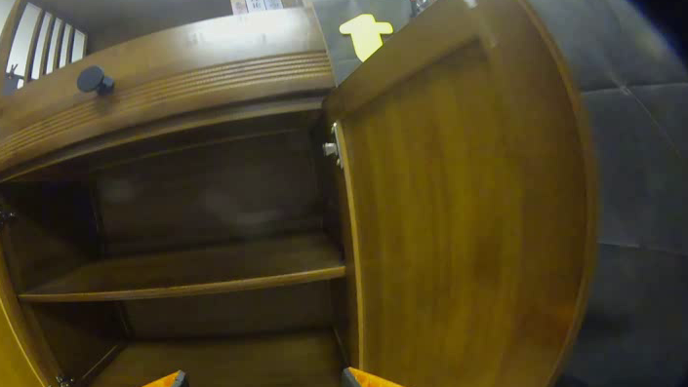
Query: How far away does point x=207, y=350 sit from the point where this was shot?
Result: Roughly 584mm from the viewpoint.
Query: Give the pixel coordinates of a brown wooden shoe cabinet. If something is missing from the image, reply unknown.
Result: x=183, y=101
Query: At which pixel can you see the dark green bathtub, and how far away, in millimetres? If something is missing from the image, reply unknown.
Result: unknown
Query: ok so point x=242, y=26 and the bottom shelf @ x=222, y=369, which one is further away from the camera in this shot
If something is missing from the image, reply unknown.
Result: The bottom shelf @ x=222, y=369 is the more distant one.
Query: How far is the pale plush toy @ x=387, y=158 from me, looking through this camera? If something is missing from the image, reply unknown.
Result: unknown
Query: Is point x=245, y=159 more remote from the camera than point x=487, y=268?
Result: Yes.
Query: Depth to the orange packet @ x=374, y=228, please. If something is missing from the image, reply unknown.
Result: unknown
